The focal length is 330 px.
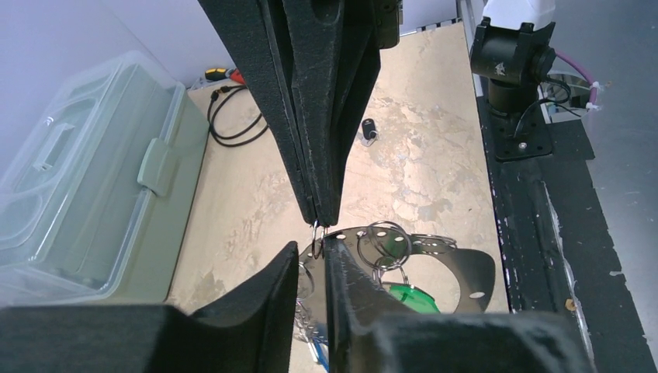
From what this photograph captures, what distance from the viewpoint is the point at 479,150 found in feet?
1.596

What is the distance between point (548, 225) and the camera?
39.6 centimetres

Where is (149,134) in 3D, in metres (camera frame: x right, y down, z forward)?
(-0.321, -0.096, 0.575)

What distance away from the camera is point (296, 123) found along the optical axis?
111 mm

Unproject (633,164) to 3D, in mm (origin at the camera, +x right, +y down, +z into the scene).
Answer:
(360, -30, 396)

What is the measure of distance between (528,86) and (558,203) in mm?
152

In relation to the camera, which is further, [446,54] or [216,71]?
[216,71]

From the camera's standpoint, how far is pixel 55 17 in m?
0.647

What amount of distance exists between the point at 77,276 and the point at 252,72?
0.475 m

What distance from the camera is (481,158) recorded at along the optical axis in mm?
479

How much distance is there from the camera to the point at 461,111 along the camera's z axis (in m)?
0.532

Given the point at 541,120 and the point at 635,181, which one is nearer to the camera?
the point at 635,181

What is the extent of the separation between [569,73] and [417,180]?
27.6 centimetres

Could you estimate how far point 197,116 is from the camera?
70.2cm

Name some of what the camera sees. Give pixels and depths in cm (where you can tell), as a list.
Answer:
- small black fob (370,128): 57.3 cm
- small split ring (316,235)
- green tag (410,296)

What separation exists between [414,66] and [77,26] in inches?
27.35

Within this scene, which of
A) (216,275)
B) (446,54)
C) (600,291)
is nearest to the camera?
(600,291)

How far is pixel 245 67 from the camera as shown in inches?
4.08
